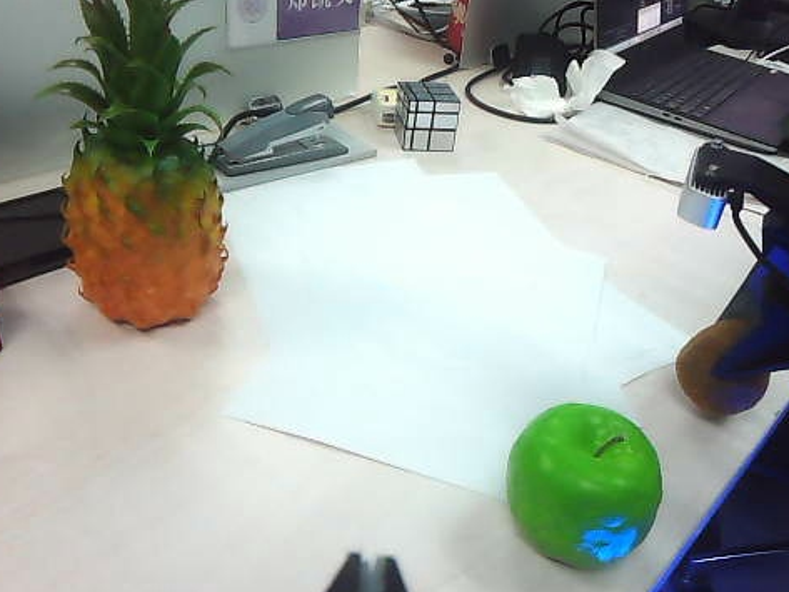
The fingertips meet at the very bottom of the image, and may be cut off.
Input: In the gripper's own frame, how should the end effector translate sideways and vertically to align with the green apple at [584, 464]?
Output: Move 7.6 centimetres right and 18.5 centimetres down.
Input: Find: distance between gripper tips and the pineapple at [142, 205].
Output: About 41.3 centimetres straight-line.
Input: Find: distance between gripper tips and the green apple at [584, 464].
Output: About 29.3 centimetres straight-line.
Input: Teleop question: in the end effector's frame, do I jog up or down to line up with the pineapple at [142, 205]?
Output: The gripper should go down.
